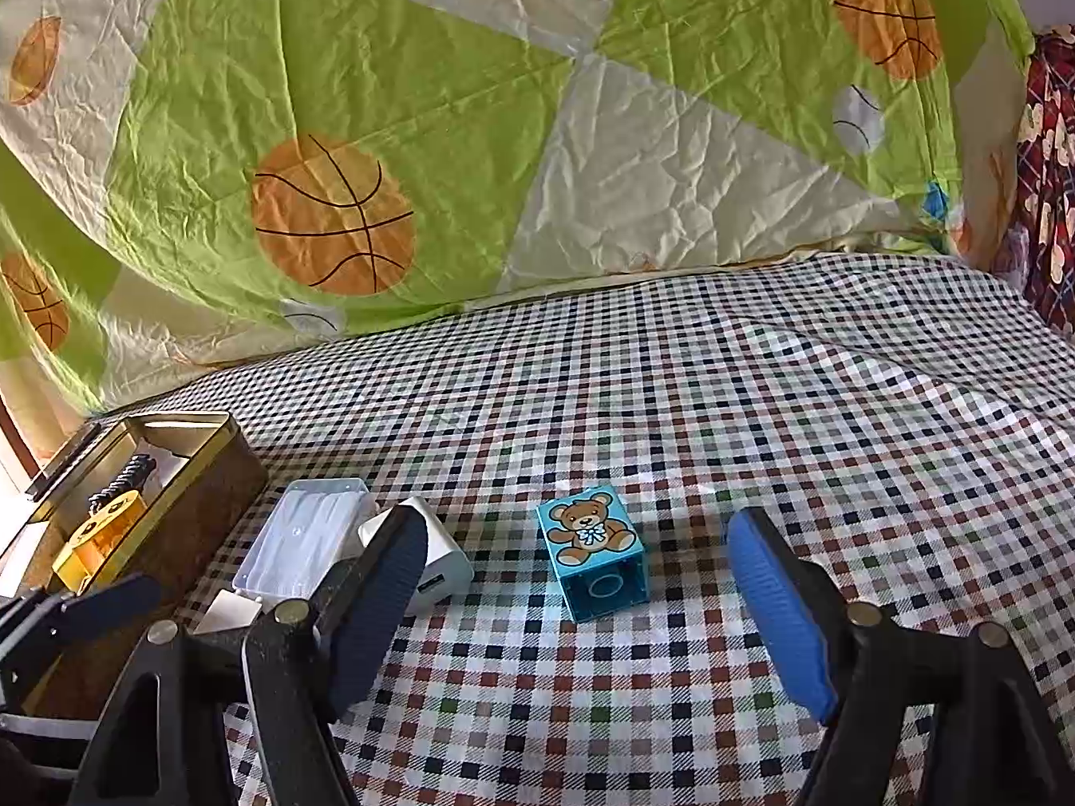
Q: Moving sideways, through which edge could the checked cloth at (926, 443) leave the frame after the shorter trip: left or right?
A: Right
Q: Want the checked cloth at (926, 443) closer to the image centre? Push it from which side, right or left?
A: Right
